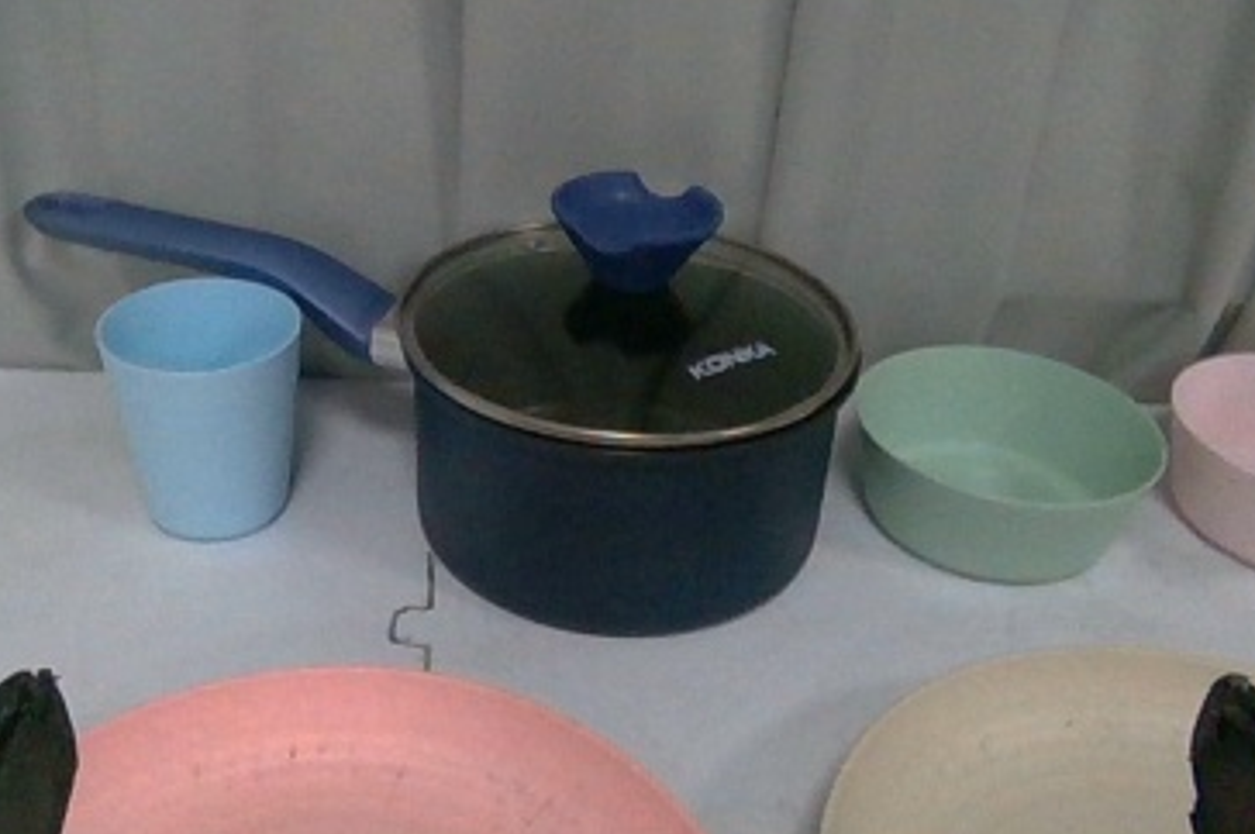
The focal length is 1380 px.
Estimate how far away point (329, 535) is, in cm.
55.5
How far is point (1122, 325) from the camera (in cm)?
63.1
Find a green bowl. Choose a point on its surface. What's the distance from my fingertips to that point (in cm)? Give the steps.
Where the fingertips would meet: pixel (598, 686), depth: about 10.2 cm
Green bowl: pixel (1005, 463), depth: about 60.3 cm
Forward = object depth - fingertip depth = 60.3 - 10.2 = 50.1 cm
Right of the fingertips: about 22.3 cm
Down from the fingertips: about 0.8 cm
Straight-line distance = sqrt(forward^2 + right^2 + down^2) = sqrt(50.1^2 + 22.3^2 + 0.8^2) = 54.8 cm
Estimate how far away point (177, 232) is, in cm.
57.3
